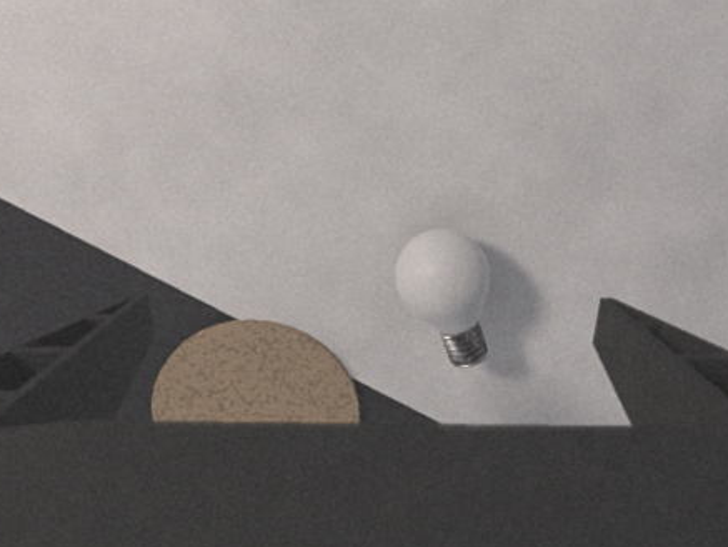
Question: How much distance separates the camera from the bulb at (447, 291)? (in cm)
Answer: 20.4 centimetres

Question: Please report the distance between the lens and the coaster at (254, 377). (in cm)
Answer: 25.8 centimetres

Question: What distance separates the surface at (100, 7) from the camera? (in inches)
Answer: 7.9 inches

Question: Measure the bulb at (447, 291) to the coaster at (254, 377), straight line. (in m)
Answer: 0.105 metres

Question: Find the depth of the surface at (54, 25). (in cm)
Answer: 20.4 centimetres

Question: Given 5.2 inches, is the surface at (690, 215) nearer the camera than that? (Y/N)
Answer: N

